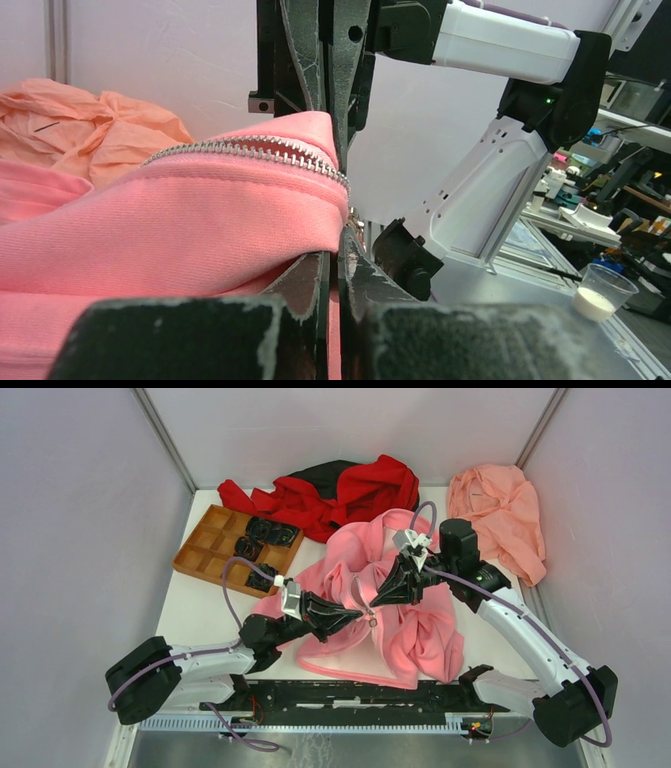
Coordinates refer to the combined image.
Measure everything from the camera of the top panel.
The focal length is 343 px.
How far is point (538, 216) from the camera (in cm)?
117.5
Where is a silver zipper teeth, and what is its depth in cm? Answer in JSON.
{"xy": [260, 150], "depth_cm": 11.5}
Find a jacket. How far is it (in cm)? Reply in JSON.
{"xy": [158, 230], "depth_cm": 11.0}
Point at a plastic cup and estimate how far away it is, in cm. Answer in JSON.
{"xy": [604, 289], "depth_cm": 67.8}
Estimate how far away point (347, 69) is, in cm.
17.1
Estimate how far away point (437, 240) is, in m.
0.431
